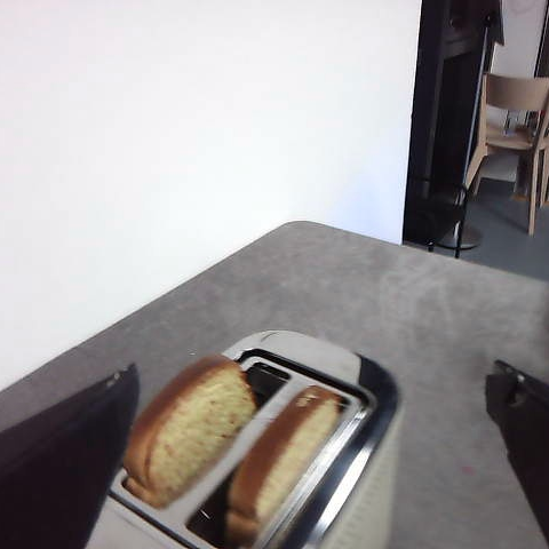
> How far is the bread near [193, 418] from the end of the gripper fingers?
237 millimetres
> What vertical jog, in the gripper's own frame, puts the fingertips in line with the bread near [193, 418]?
down by 138 millimetres
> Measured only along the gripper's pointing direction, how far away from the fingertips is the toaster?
130 millimetres
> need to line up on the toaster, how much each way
right by 14 millimetres, down by 169 millimetres
